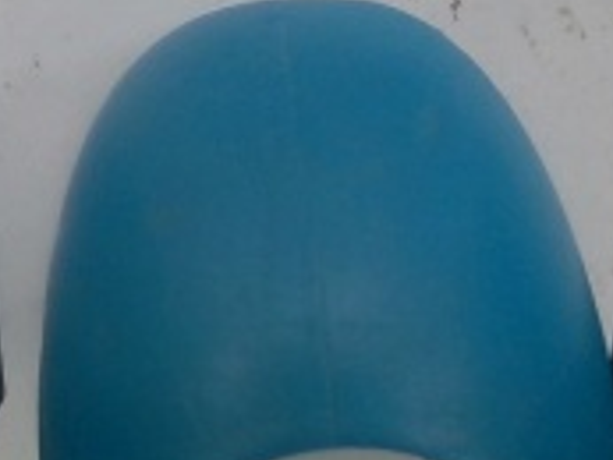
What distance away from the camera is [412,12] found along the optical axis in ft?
0.715

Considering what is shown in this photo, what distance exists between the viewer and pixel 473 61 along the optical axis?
0.221 m

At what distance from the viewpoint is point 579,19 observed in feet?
0.727

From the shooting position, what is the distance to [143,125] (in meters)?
0.073

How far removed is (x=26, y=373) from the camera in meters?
0.227

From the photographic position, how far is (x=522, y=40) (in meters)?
0.221

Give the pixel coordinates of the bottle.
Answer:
[327, 313]
